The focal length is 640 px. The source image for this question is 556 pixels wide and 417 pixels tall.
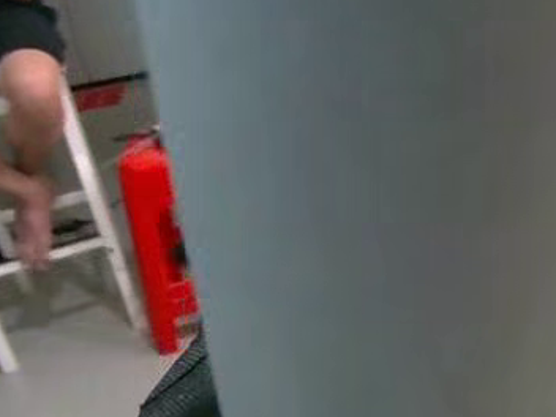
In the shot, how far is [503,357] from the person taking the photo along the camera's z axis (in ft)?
0.16

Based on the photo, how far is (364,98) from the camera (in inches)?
1.66

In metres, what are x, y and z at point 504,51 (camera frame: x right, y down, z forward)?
(0.014, -0.010, 0.039)

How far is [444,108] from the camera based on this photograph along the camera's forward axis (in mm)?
41

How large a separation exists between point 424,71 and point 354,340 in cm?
2.2

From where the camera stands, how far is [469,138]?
4.2 centimetres

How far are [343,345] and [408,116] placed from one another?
0.02 meters

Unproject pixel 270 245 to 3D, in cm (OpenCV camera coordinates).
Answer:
(0.0, 0.3, 5.1)

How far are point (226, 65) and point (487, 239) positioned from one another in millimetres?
22

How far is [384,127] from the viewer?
0.04 m

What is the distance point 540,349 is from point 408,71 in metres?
0.03

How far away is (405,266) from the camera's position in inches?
1.86

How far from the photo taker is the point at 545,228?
0.146 ft

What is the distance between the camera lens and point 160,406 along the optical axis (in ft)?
0.23

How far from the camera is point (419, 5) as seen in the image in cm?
3.9

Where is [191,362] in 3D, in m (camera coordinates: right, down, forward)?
(-0.010, 0.018, 0.077)
